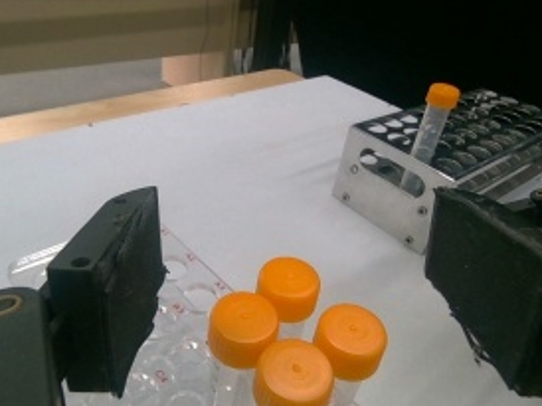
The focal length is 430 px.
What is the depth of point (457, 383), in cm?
25.7
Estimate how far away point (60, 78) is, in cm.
225.4
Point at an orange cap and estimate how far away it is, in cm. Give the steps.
Position in the image: (293, 375)
Opposite edges: (255, 373), (330, 392)
Size in pixels = √((330 − 255)² + (392 − 373)²) = 77 px
Actual size ≈ 2.0 cm
Depth = focal length × actual size ÷ size in pixels = 430 × 2.0 ÷ 77 = 11.2 cm
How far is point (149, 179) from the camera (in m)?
0.40
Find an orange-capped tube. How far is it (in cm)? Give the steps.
Position in the image: (287, 278)
Opposite edges: (268, 297), (317, 297)
Size in pixels = 317 − 268 = 49 px
Actual size ≈ 1.6 cm
Depth = focal length × actual size ÷ size in pixels = 430 × 1.6 ÷ 49 = 14.0 cm
